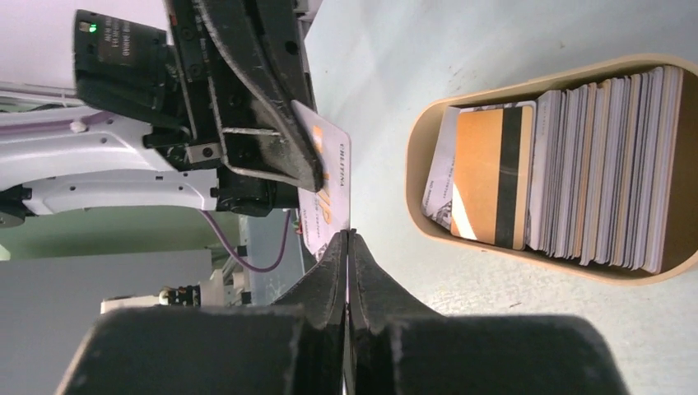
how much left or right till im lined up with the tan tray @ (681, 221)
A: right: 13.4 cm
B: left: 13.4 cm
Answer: A
